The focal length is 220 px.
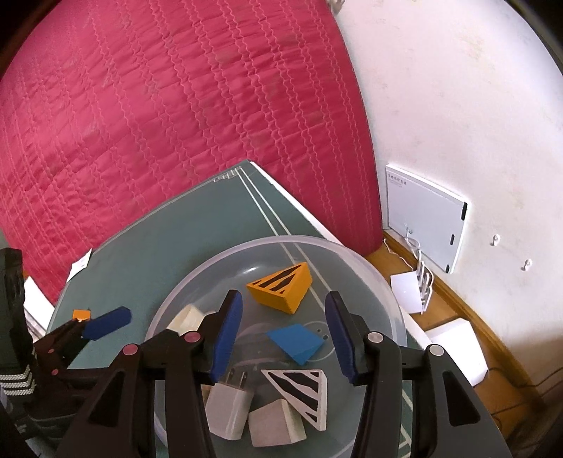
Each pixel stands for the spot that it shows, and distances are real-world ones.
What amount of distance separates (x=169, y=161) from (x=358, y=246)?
2.929ft

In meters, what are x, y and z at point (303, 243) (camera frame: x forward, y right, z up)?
(0.213, 0.021, -0.005)

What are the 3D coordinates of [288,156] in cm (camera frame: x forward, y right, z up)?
(69.6, 2.1, 27.5)

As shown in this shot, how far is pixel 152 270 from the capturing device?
0.329 meters

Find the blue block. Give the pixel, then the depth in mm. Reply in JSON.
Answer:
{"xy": [296, 341], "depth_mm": 152}

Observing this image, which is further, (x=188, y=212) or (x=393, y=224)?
(x=393, y=224)

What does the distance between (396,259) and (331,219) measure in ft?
1.460

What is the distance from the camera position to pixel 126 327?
23.7 cm

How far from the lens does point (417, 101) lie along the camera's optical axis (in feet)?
1.556

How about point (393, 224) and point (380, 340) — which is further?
point (393, 224)

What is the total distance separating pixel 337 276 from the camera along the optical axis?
202mm

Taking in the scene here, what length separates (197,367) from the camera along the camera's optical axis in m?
0.063

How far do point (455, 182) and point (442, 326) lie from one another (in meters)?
0.552

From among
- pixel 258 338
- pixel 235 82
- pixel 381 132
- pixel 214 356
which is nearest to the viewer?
pixel 214 356

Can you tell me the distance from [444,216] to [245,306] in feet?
2.371

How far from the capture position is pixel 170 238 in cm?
39.3

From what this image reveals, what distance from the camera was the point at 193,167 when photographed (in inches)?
24.28

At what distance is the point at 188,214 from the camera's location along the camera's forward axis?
17.81 inches
